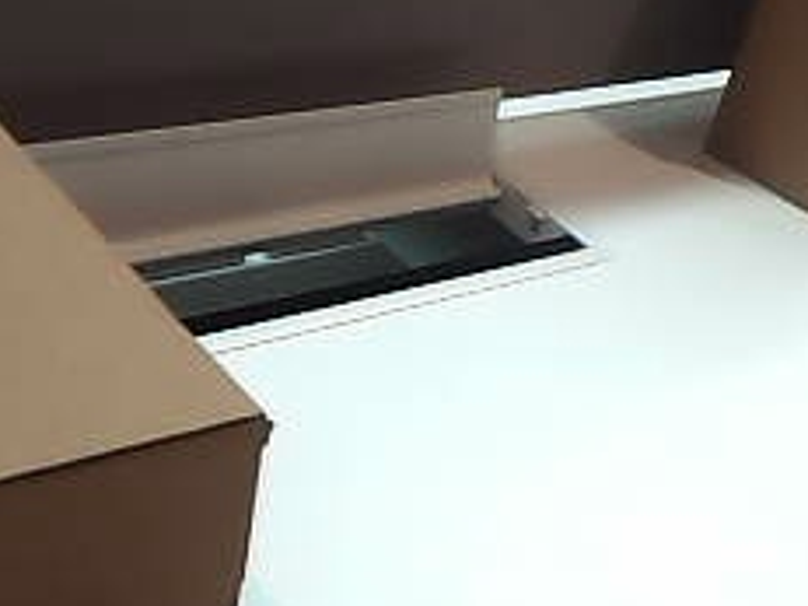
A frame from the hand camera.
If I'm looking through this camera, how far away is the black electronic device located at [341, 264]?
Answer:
872 mm
